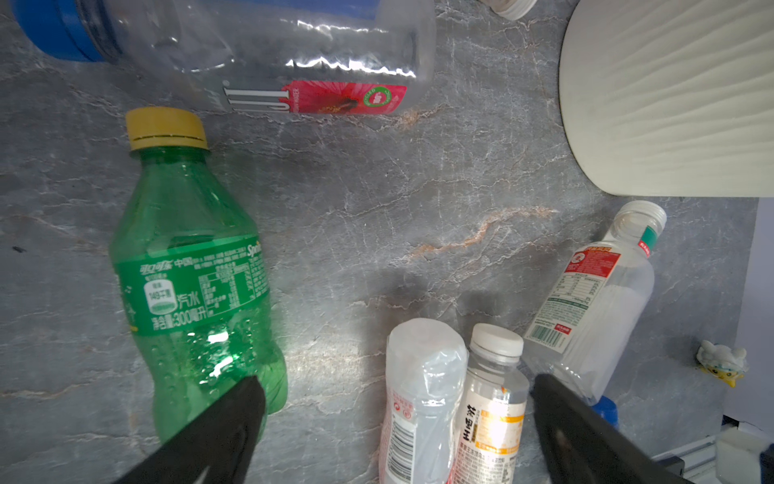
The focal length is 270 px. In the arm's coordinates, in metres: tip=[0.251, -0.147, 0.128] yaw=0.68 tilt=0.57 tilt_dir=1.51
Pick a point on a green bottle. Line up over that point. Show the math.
Green bottle: pixel (188, 273)
Spot straight below the gripper: (325, 304)
Gap right in the picture: about -0.069 m
Gap up in the picture: about 0.035 m
Picture right, in the arm's axes = (cos(yaw), sin(yaw)) = (cos(0.68), sin(0.68)) = (0.778, 0.629)
Picture up, in the arm's axes = (-sin(yaw), cos(yaw)) = (-0.629, 0.778)
Move = gap right * picture right + gap up * picture up = -0.069 * (0.778, 0.629) + 0.035 * (-0.629, 0.778) = (-0.076, -0.016) m
Target = tip + move = (0.251, -0.147) + (-0.076, -0.016) = (0.175, -0.163) m
Length of the move = sqrt((-0.076)^2 + (-0.016)^2) = 0.078 m
Lined up before the move (within 0.02 m)? 0.078 >= 0.02, so no
